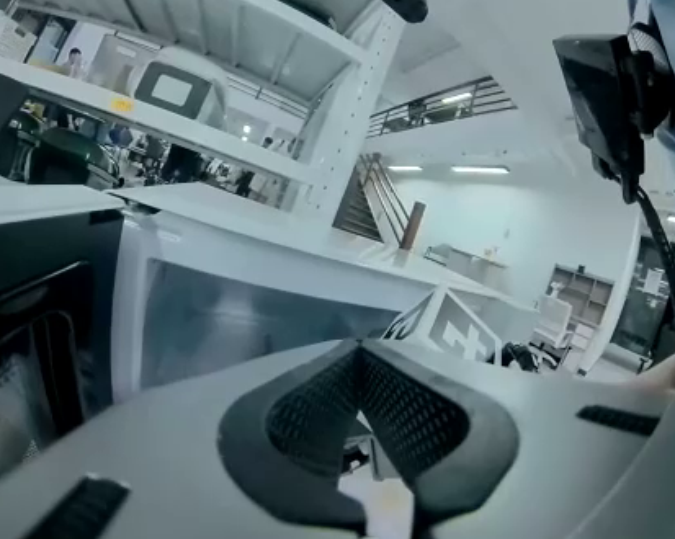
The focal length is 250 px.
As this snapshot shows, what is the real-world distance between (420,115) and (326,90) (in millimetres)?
4348

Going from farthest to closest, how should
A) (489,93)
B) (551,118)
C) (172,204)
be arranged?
(489,93) > (551,118) > (172,204)

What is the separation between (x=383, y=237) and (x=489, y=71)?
3.187 metres

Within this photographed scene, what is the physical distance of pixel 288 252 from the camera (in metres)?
0.154

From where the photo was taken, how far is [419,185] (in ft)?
16.370

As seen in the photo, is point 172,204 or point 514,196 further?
point 514,196

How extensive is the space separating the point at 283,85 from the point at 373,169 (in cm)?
413.1

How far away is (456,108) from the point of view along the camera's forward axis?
11.383 feet

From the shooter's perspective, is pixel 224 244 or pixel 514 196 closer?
pixel 224 244

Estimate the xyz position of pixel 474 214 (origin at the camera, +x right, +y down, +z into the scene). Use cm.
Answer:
(244.0, -91.5, 393.5)

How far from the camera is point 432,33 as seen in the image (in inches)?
91.81

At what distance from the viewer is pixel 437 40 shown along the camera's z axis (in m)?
2.419

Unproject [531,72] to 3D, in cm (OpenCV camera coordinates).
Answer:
(185.6, -180.1, 147.1)

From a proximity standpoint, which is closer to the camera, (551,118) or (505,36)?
(505,36)

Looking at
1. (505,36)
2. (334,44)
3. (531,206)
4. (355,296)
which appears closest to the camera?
(355,296)

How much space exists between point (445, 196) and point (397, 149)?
57.24 inches

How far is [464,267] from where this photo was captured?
385.9 cm

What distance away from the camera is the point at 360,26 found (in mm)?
824

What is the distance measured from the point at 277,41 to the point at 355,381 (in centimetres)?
99.4

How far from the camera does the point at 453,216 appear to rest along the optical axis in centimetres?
426.7

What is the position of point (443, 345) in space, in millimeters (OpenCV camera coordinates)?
(59, 45, 134)

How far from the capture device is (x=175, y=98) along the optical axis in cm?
56.8

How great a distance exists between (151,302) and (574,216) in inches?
168.42
